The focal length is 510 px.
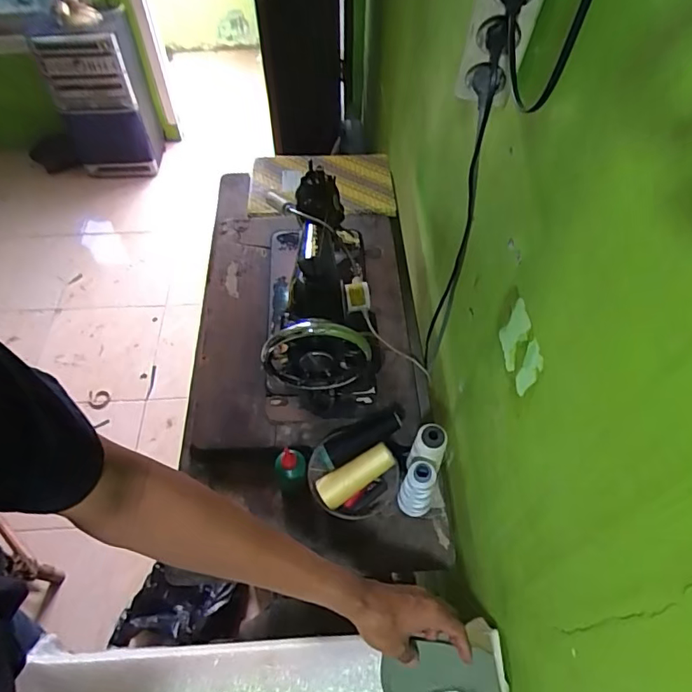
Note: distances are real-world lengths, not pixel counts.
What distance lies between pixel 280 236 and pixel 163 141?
62.44 inches

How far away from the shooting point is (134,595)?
1333 mm

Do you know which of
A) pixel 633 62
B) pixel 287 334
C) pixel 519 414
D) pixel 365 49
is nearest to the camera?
pixel 633 62

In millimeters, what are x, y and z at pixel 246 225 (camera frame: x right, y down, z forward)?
(-197, -239, 1006)

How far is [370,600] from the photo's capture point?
0.511 meters

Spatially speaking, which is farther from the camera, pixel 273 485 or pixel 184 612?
pixel 184 612

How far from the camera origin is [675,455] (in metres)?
0.299

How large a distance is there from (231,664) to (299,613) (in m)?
0.278

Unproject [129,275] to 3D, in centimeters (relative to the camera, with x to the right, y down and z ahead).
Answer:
(-79.7, -26.1, 186.9)

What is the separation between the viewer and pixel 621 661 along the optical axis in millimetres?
366

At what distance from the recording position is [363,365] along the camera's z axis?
674mm

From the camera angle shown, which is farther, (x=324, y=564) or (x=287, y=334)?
(x=287, y=334)

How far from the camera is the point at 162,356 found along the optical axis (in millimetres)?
1727

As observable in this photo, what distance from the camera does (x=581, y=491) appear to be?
0.429 m

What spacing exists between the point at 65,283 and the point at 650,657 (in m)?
1.971

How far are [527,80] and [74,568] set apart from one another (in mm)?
1473

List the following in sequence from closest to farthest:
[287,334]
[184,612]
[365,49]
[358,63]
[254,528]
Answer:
[254,528] < [287,334] < [184,612] < [365,49] < [358,63]

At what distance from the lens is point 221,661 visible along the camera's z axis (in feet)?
1.991

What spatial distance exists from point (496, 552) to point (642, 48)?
0.534 m

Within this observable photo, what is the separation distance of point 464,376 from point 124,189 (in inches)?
76.35

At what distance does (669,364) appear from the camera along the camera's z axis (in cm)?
29.4

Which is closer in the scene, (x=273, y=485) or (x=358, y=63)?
(x=273, y=485)

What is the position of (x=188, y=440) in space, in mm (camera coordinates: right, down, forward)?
(-235, 141, 757)
